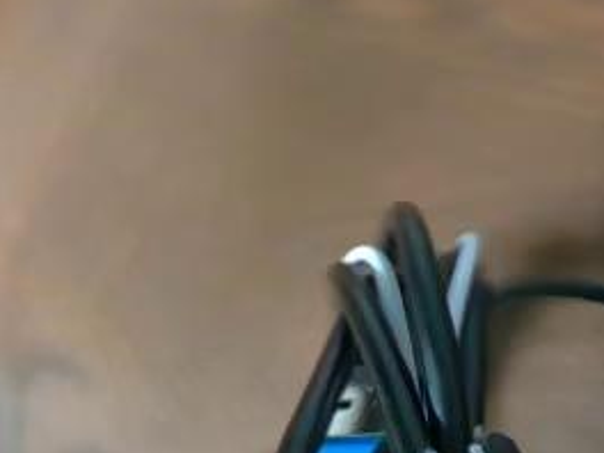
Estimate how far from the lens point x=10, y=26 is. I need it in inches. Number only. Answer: 28.6
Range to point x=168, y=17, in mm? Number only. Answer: 409
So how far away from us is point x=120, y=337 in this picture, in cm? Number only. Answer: 32.0
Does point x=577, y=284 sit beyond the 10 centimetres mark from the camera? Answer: yes
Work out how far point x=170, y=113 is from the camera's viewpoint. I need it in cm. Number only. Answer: 36.1
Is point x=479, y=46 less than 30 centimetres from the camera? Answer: yes
